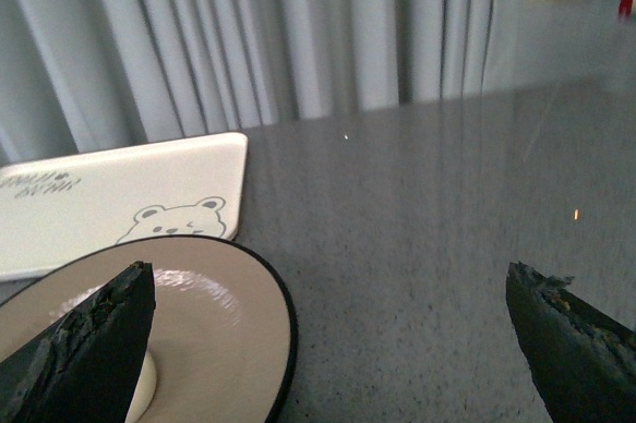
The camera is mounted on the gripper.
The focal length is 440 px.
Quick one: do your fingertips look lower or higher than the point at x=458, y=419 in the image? higher
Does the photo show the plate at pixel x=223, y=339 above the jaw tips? no
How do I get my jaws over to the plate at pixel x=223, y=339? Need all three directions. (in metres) 0.050 to the left, 0.160 down and 0.114 forward
